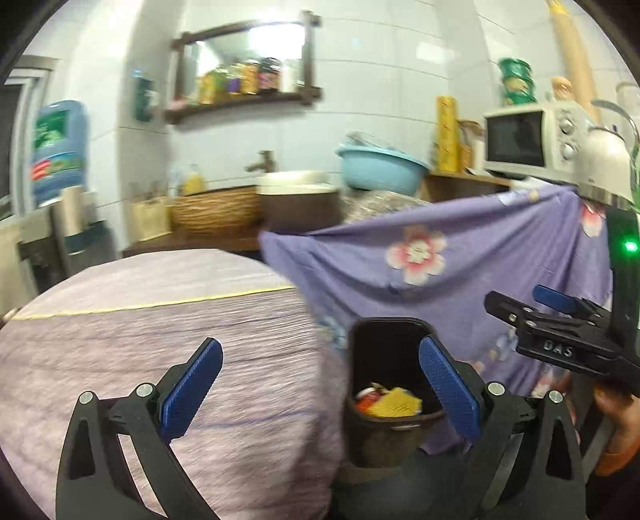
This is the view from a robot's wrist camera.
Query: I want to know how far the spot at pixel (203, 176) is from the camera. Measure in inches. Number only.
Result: 41.3
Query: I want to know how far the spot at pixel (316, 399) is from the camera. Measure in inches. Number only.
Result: 8.4
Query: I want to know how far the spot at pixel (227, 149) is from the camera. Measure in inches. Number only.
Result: 39.8
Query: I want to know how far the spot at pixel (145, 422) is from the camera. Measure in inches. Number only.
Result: 1.9
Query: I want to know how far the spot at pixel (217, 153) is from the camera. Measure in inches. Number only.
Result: 39.9
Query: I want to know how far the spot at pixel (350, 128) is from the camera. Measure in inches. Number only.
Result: 39.9
